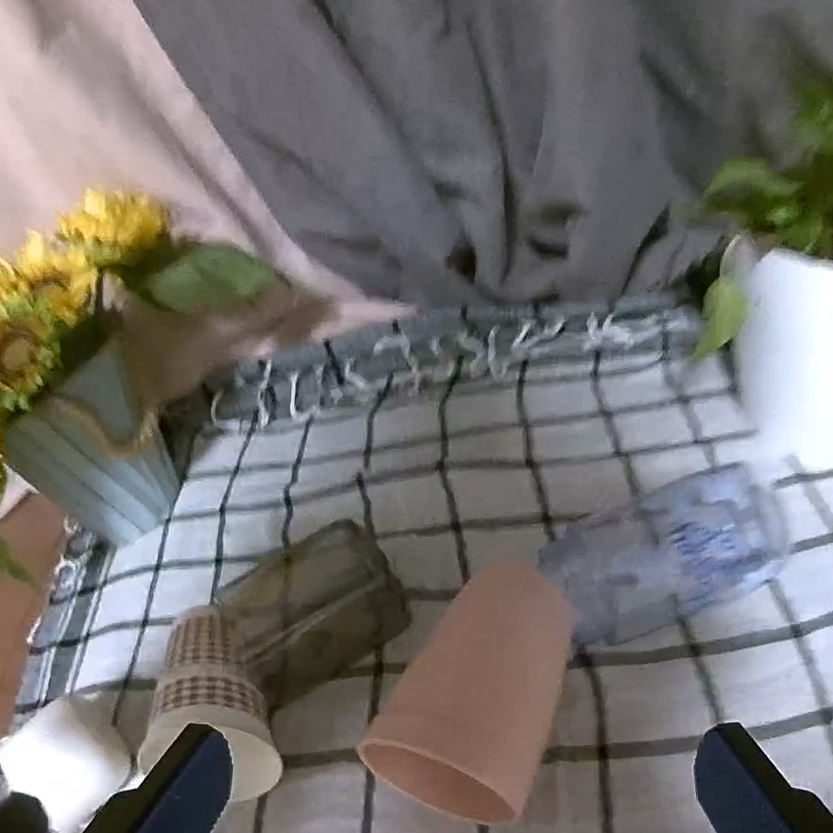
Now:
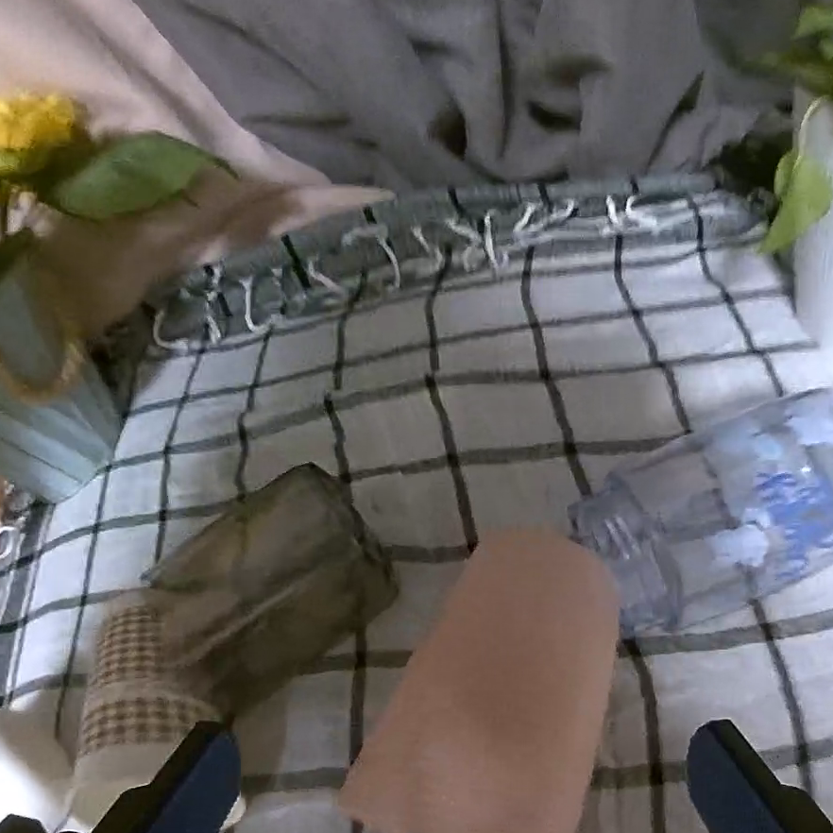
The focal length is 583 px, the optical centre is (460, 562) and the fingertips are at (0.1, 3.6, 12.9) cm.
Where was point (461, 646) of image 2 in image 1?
[447, 657]
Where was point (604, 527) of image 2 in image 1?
[562, 570]
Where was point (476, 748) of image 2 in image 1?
[457, 733]
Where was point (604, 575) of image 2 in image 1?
[560, 599]
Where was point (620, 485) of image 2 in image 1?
[574, 538]
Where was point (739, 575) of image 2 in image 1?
[667, 604]
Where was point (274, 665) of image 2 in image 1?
[309, 672]
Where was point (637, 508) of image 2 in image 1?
[587, 555]
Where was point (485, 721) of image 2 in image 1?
[465, 713]
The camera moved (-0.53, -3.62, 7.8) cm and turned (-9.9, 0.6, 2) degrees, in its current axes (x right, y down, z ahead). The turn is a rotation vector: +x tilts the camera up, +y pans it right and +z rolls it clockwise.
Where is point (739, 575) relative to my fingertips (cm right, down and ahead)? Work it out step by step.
Same point in image 1: (667, 604)
Lens distortion: too large to triangulate
Depth by eye: about 17.7 cm
Right of the camera: about 9.2 cm
Down from the camera: about 0.4 cm
From the fingertips = (right, down, depth) - fingertips = (9.2, 0.4, 17.7) - (0.1, 3.6, 12.9) = (9.1, -3.2, 4.8) cm
Between the fingers? no
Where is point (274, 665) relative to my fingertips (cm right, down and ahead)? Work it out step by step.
Same point in image 1: (309, 672)
Lens distortion: small
Corrected for the turn = (309, 672) rotated by (9.9, -0.6, -2) degrees = (307, 575)
Parallax in y = 575 - 665 = -90 px
Pixels from centre = 575 - 562 = 13 px
Depth = (focal length * move down - pixels from centre * move ahead) / parallax = (583 * (-3.62) - 13 * 7.8) / (-90) = (-2110.46 - 101.4) / (-90) = -2211.86 / (-90) = 24.6 cm
Right of the camera: about -8.3 cm
Down from the camera: about 4.5 cm
From the fingertips = (right, down, depth) - fingertips = (-8.3, 4.5, 24.6) - (0.1, 3.6, 12.9) = (-8.4, 0.9, 11.7) cm
Between the fingers? no
